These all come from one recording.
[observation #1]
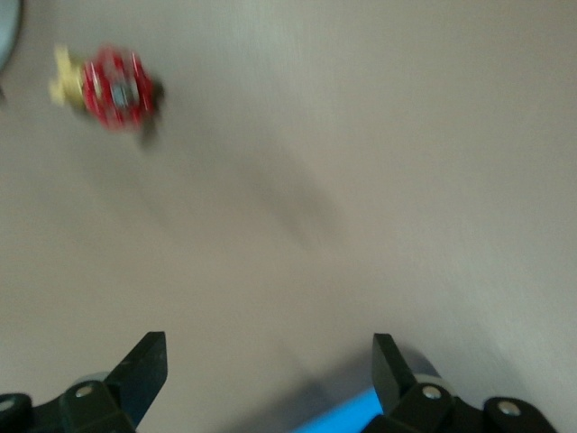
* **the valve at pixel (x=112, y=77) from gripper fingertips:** 0.197 m
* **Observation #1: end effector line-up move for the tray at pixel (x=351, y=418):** Right by 0.051 m, down by 0.077 m
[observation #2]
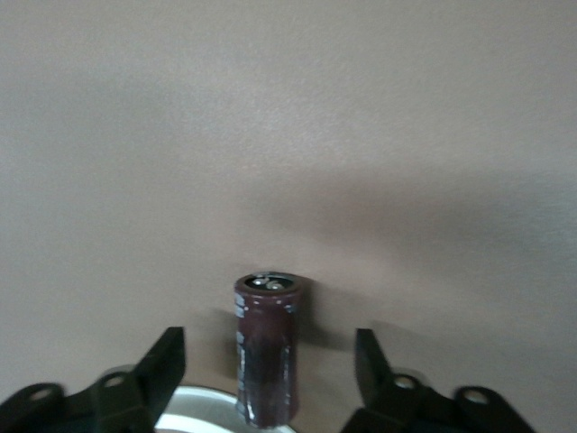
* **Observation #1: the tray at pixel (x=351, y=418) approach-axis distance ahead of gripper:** 0.063 m
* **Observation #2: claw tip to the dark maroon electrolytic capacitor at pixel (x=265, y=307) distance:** 0.036 m
